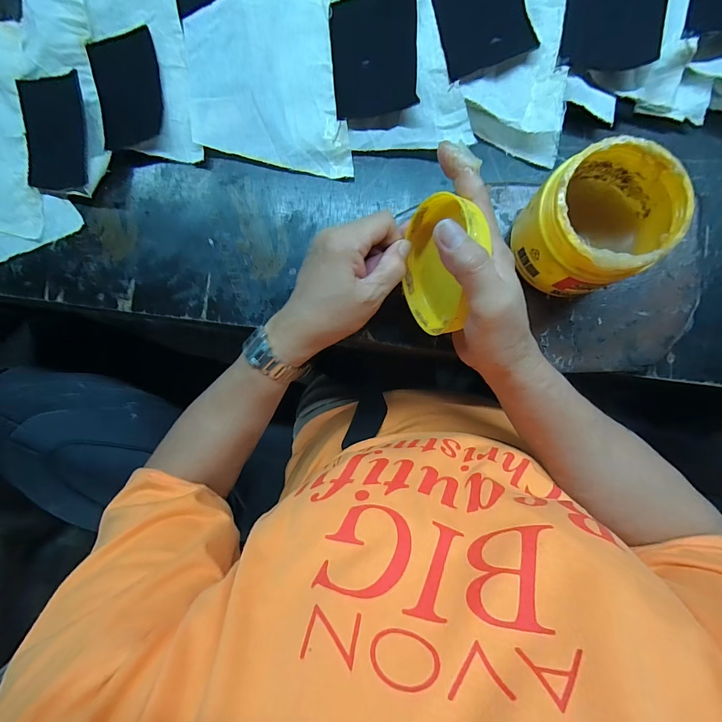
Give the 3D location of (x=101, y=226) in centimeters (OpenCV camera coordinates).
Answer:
(-27.9, -14.4, 37.7)

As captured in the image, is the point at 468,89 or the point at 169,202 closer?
the point at 468,89

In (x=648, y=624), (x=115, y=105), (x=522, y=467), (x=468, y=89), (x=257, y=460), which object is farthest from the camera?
(x=257, y=460)

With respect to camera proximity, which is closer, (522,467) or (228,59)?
(522,467)

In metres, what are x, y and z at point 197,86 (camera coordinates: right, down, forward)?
(-0.163, -0.275, 0.351)

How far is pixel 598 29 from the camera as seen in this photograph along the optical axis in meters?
0.308

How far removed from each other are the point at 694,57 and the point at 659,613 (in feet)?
1.405

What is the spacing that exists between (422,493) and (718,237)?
1.211ft

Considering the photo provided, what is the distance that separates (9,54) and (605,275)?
571 mm

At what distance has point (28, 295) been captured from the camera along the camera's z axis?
38.3 cm

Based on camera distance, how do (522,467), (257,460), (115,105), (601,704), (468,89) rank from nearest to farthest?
(601,704), (522,467), (468,89), (115,105), (257,460)

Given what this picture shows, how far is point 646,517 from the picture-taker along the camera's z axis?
0.829ft

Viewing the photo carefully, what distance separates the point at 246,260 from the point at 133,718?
0.335 metres

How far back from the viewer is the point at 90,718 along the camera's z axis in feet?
0.447

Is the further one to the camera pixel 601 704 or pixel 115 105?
pixel 115 105

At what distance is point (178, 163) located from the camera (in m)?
0.371

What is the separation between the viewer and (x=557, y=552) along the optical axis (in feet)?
0.623

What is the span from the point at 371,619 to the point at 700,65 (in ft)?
1.625

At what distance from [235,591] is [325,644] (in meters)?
0.057

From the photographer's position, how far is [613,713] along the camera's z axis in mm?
133

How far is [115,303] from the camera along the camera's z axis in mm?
377

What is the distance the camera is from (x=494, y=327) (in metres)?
0.214

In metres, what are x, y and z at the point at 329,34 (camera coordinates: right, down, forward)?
(-0.030, -0.308, 0.331)
